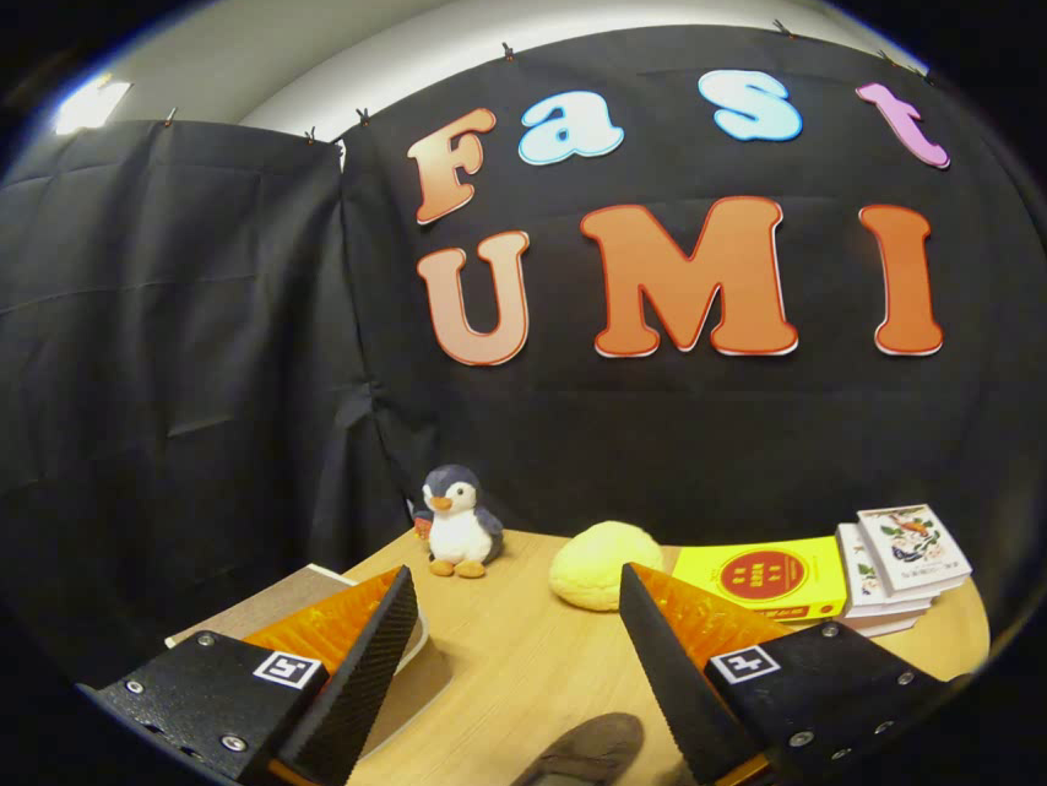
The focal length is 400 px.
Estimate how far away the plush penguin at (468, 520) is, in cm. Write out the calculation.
Actual size ≈ 11.9 cm
Edges: (431, 523), (495, 518)
Size in the image = √((495 - 431)² + (523 - 518)²) = 64 px
Distance from the camera = focal length × actual size / size in the image = 400 × 11.9 / 64 = 74.4 cm
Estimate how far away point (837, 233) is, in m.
0.49
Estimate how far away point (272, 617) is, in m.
0.37
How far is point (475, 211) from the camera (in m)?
0.86
